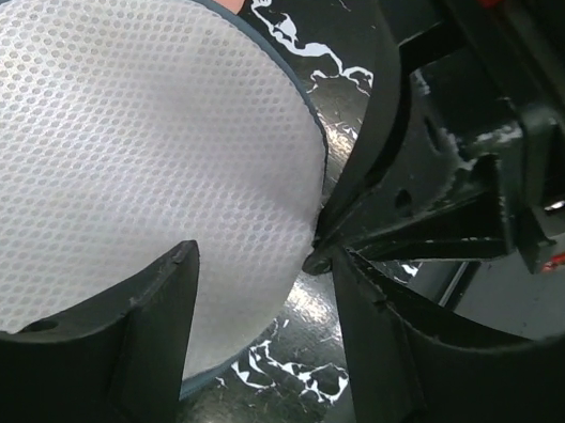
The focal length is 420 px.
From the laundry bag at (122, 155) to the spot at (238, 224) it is 4.9 centimeters.
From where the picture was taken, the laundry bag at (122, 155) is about 15.0 centimeters away.
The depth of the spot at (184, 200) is 15.2 centimeters.
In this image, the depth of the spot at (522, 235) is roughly 12.2 centimeters.
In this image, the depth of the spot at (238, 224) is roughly 15.4 centimeters.
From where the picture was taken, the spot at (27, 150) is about 14.4 centimeters away.
